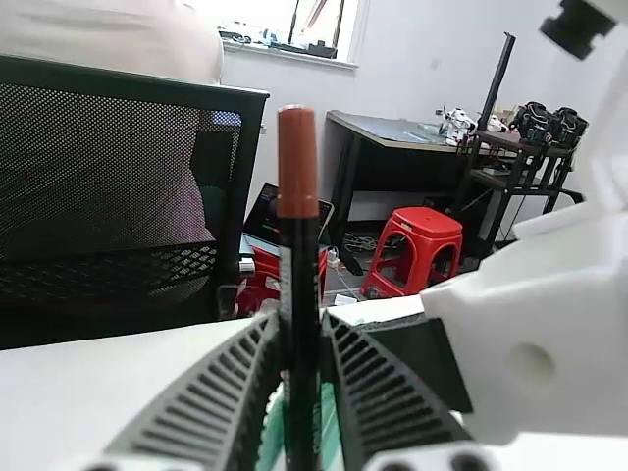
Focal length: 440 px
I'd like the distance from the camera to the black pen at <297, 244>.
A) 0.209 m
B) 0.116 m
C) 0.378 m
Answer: B
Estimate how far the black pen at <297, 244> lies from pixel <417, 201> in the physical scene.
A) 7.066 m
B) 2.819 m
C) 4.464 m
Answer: B
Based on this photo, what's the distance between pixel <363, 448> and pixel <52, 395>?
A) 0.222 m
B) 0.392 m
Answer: B
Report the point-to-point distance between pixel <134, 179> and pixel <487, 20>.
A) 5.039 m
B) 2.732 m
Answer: B
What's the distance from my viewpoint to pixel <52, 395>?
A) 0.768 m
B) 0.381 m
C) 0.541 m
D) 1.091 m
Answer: B
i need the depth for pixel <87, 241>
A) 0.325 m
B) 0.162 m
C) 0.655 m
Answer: C
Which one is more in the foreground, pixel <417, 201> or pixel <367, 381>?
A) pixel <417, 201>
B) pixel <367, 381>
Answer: B
